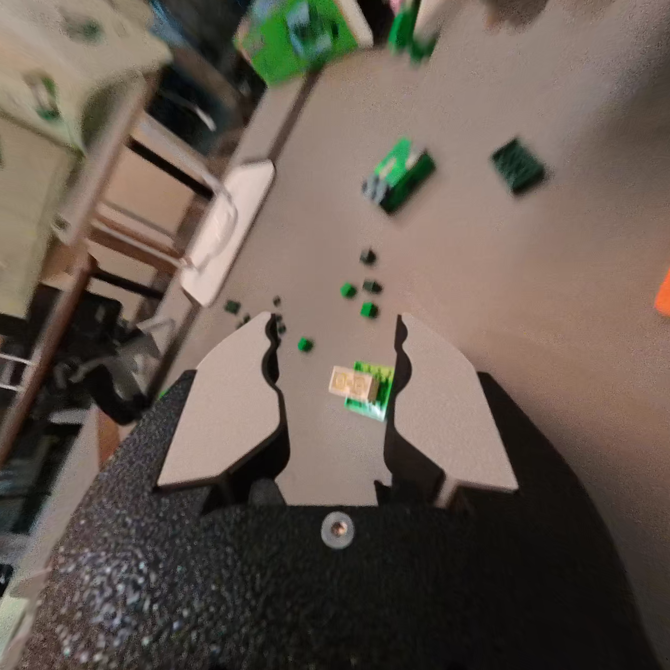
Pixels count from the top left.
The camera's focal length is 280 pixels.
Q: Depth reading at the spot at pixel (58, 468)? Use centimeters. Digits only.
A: 362.7
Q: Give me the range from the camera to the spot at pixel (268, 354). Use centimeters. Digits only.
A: 9.8
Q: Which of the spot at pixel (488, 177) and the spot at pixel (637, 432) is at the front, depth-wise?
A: spot at pixel (637, 432)
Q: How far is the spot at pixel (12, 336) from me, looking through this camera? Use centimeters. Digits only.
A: 186.6
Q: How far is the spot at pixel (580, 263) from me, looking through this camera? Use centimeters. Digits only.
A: 13.3
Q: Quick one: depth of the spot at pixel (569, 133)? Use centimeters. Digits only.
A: 15.3
